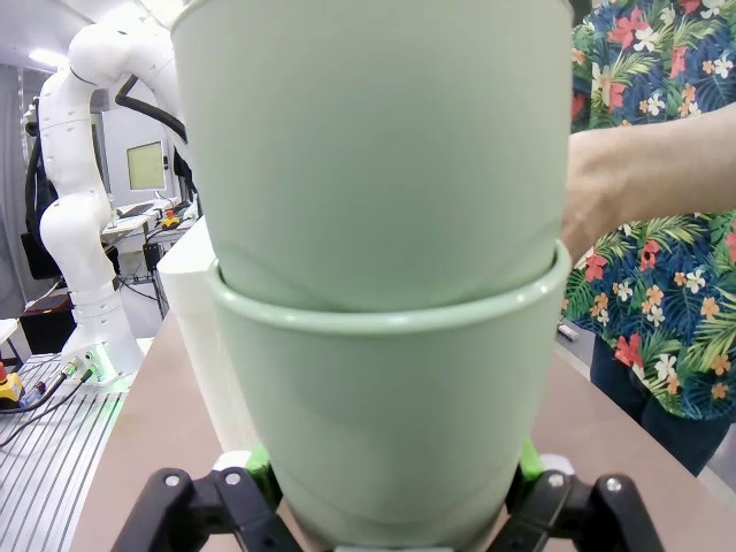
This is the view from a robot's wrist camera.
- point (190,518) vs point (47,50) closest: point (190,518)
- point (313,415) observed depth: 7.1 cm
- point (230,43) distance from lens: 4.8 cm
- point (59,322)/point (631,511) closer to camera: point (631,511)
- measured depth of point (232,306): 6.7 cm
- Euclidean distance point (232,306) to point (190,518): 5.9 cm
